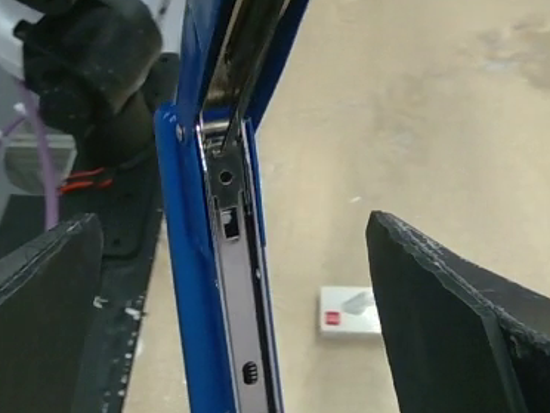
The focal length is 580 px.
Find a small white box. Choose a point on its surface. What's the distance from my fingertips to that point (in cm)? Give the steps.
Where the fingertips would meet: pixel (232, 225), depth ≈ 14.9 cm
Small white box: pixel (346, 308), depth ≈ 36.5 cm
Forward = object depth - fingertip depth = 36.5 - 14.9 = 21.6 cm
Right of the fingertips ≈ 7.0 cm
Down from the fingertips ≈ 7.8 cm
Distance = √(forward² + right² + down²) = √(21.6² + 7.0² + 7.8²) = 24.0 cm
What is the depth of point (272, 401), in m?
0.191
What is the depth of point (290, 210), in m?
0.430
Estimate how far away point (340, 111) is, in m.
0.475
